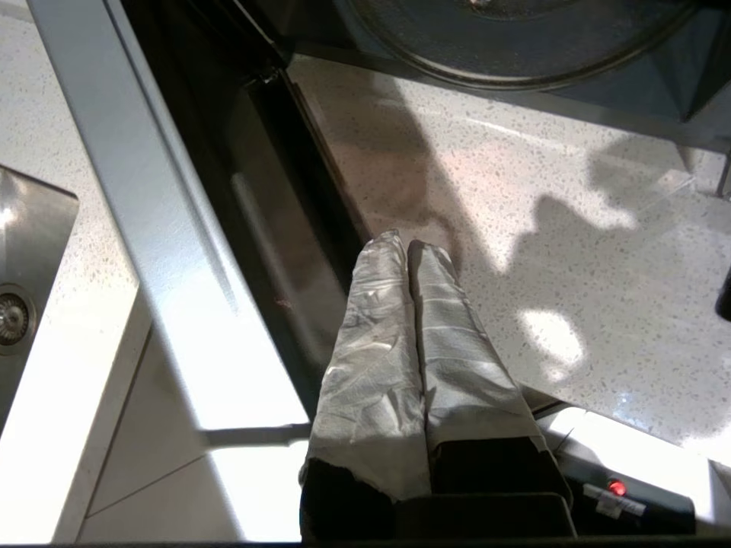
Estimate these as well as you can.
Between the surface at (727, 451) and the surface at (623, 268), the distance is 14.9 cm.
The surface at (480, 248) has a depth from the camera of 40.1 cm.
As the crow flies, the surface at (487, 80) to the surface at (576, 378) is 22.9 cm.
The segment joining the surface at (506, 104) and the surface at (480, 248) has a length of 11.7 cm.
